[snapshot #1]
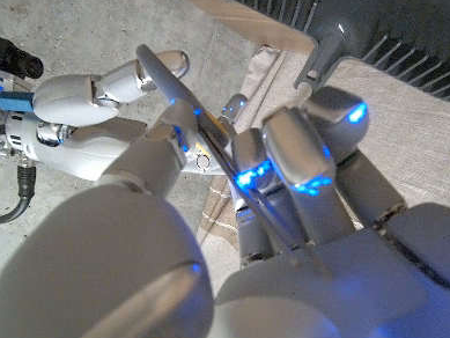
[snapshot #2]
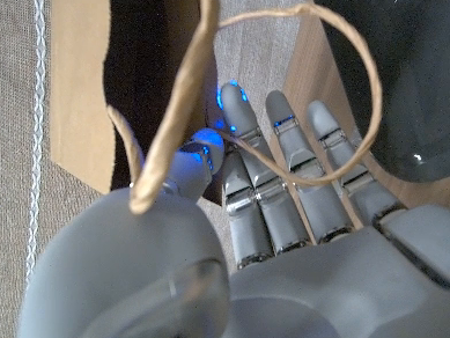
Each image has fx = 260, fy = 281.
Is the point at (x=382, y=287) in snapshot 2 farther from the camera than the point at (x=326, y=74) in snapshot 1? no
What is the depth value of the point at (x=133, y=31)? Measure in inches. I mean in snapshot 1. 28.5
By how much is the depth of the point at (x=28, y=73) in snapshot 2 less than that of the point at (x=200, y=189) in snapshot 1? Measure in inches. 23.8
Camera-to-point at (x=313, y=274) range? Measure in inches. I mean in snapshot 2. 2.5
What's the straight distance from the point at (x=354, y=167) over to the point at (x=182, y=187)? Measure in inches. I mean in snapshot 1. 36.5
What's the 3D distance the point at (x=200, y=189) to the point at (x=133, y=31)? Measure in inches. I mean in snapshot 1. 20.7
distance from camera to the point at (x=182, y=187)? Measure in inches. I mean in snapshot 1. 39.1
